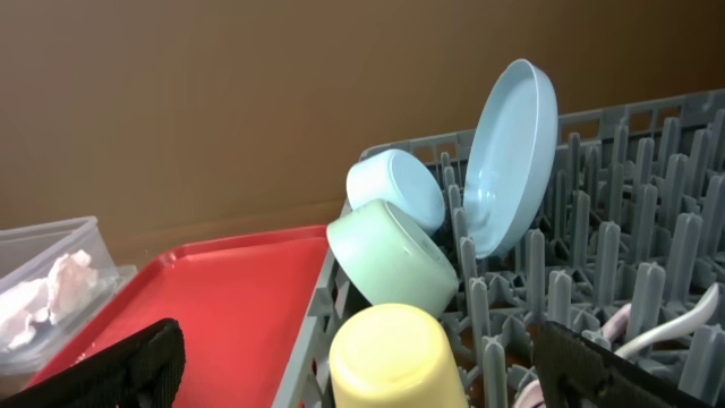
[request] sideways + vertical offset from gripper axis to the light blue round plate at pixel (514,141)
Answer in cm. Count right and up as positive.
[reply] 15.7, -2.6
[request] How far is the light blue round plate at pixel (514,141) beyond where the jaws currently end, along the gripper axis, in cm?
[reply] 29.5
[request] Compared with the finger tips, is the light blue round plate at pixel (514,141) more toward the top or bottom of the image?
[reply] top
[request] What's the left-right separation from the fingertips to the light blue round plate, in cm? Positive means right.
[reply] 15.7
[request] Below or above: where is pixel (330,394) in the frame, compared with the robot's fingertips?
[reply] below
